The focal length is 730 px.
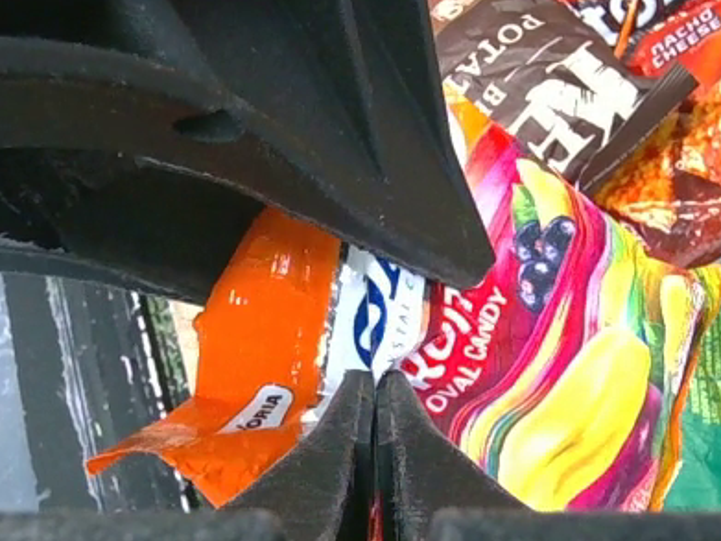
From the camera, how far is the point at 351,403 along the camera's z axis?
0.12m

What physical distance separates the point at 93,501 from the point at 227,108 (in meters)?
0.44

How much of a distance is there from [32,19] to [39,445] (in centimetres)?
47.3

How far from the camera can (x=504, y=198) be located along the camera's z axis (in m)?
0.18

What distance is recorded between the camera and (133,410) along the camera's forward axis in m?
0.47

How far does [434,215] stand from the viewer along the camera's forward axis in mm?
142

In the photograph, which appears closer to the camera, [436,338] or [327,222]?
[327,222]

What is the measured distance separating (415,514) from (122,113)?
0.191ft

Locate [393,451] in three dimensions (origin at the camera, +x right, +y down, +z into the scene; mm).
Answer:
(5, 25, 98)

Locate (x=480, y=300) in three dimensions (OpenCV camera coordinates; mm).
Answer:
(28, 7, 167)

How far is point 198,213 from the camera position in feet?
0.54

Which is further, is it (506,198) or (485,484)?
(506,198)

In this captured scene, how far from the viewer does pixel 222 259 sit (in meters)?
0.17

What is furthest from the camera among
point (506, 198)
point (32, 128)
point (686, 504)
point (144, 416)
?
point (144, 416)

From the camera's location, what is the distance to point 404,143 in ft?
0.46

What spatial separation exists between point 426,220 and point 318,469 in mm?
61

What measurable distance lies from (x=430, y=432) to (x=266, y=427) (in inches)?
2.15

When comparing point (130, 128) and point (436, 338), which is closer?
point (130, 128)

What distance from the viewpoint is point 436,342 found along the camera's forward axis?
159 mm

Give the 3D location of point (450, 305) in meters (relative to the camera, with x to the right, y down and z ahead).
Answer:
(0.020, 0.008, 0.160)

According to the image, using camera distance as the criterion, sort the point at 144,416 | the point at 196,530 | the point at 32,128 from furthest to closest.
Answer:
the point at 144,416
the point at 32,128
the point at 196,530

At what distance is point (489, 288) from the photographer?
0.17 metres

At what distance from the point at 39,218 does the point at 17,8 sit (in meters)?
0.07
